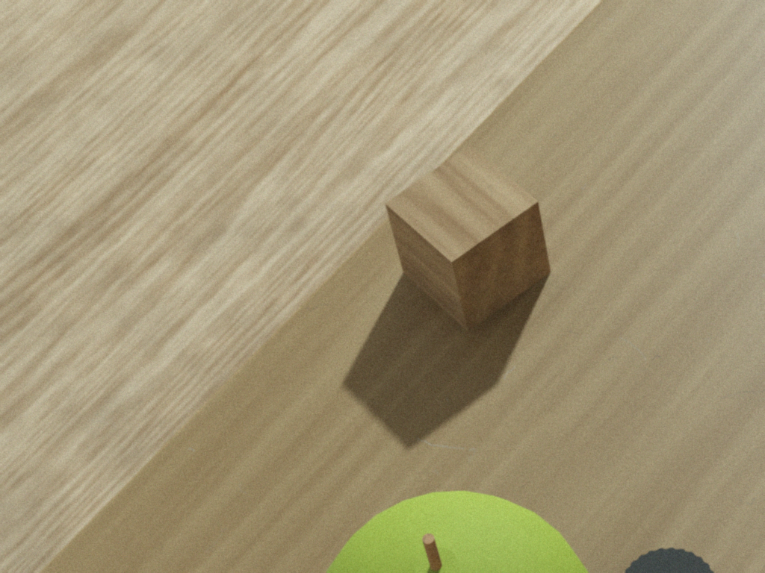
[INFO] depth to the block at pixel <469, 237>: 52.5 cm
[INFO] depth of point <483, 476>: 51.2 cm
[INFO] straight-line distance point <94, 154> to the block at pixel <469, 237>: 127.3 cm
